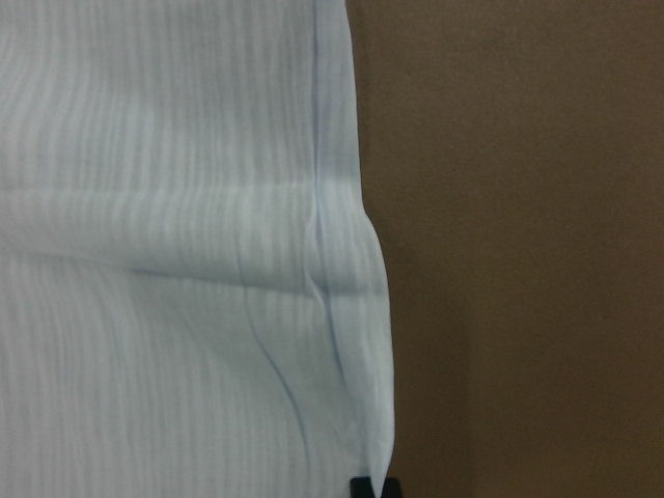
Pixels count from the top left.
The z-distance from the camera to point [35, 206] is 6.5 inches.
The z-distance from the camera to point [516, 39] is 6.2 inches.
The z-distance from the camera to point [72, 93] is 6.5 inches.
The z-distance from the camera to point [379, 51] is 6.3 inches.
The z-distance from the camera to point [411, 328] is 6.2 inches.
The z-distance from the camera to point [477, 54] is 6.2 inches.
